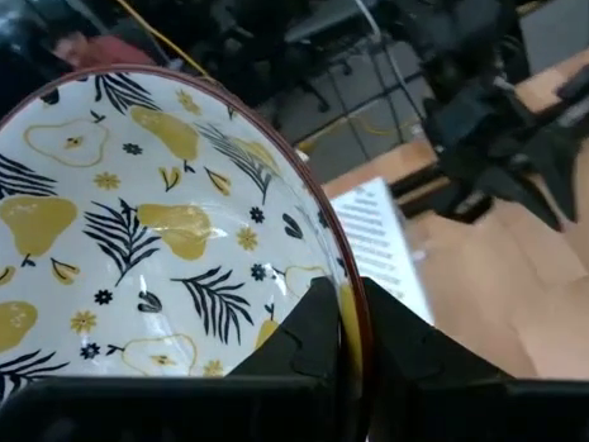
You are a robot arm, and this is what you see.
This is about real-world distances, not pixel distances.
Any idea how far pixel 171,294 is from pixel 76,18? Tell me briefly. roughly 294.5 cm
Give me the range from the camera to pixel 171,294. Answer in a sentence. It's 15.6 cm away.
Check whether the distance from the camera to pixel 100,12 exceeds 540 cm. no
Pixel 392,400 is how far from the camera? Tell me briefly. 6.8 cm from the camera.
